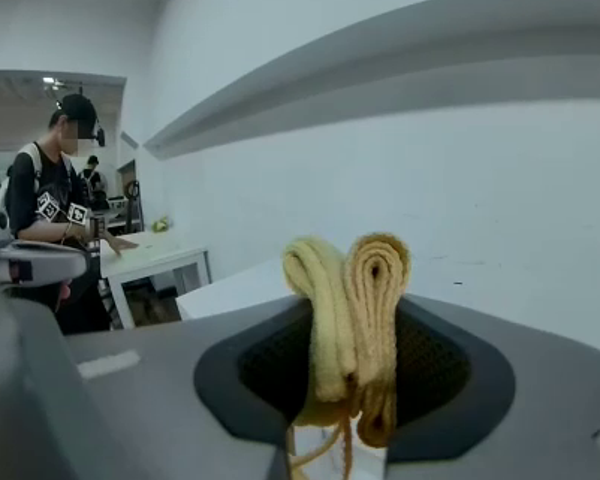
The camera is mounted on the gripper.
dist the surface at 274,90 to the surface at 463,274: 82.1 centimetres
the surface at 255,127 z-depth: 82.8 centimetres
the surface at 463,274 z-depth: 42.4 centimetres
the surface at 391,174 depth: 48.4 centimetres
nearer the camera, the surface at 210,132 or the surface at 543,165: the surface at 543,165
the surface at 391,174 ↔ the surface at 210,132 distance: 103.8 centimetres
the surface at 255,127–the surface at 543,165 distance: 91.6 centimetres
